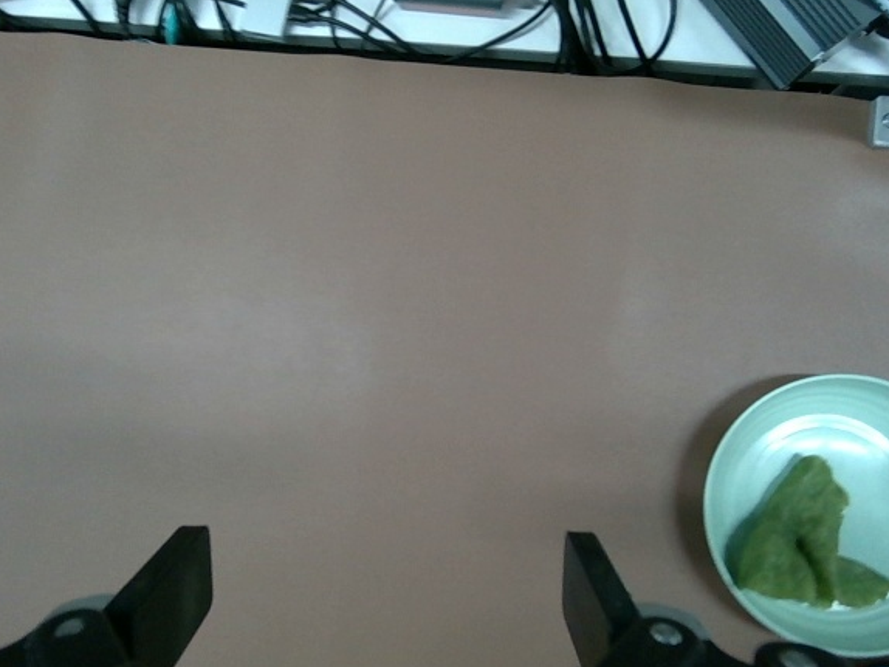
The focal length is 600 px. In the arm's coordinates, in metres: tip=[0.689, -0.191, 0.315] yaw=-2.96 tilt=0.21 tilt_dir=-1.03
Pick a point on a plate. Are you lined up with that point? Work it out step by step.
Plate: pixel (852, 420)
Where the gripper would land: (445, 454)
Gap right in the picture ≈ 0.307 m
Gap up in the picture ≈ 0.023 m
Picture right, in the arm's axes = (cos(yaw), sin(yaw)) = (cos(-2.96), sin(-2.96)) = (-0.984, -0.181)
Picture up, in the arm's axes = (-sin(yaw), cos(yaw)) = (0.181, -0.984)
Move = gap right * picture right + gap up * picture up = 0.307 * (-0.984, -0.181) + 0.023 * (0.181, -0.984) = (-0.298, -0.078) m
New position = tip + move = (0.689, -0.191) + (-0.298, -0.078) = (0.391, -0.269) m
Length of the move = sqrt((-0.298)^2 + (-0.078)^2) = 0.308 m
Lined up (within 0.02 m)? 0.308 >= 0.02, so no
